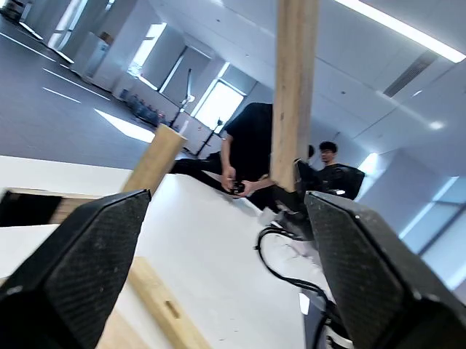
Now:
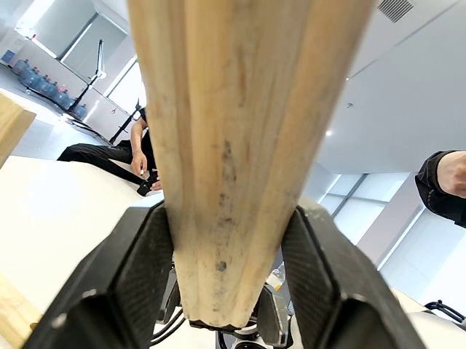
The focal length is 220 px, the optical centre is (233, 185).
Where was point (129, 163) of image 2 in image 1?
[220, 174]
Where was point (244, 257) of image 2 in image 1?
moved
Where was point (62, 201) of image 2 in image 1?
[176, 206]
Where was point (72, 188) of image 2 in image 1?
[181, 196]
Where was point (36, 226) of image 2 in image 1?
[162, 225]
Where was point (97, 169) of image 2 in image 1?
[195, 180]
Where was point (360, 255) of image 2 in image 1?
on the gripper
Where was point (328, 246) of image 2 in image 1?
on the gripper
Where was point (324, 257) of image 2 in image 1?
on the gripper
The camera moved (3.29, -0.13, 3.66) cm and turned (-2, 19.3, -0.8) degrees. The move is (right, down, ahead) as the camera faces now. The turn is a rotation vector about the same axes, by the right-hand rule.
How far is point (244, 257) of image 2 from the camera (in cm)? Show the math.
Match in image 1: it moved, so can't triangulate
Depth ≈ 8.1 cm
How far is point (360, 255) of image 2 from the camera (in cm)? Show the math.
Match in image 1: it moves with the camera, so can't triangulate
Depth ≈ 5.8 cm
